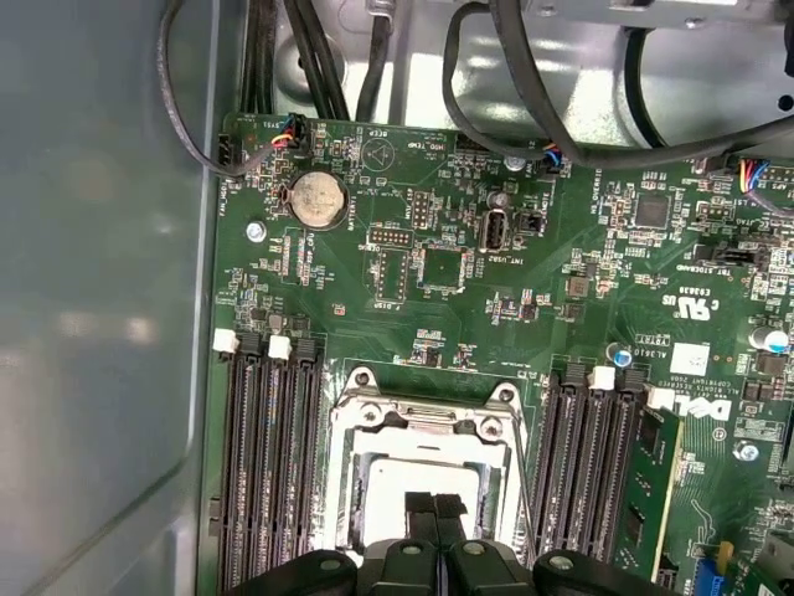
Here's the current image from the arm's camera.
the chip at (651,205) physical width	0.011m.
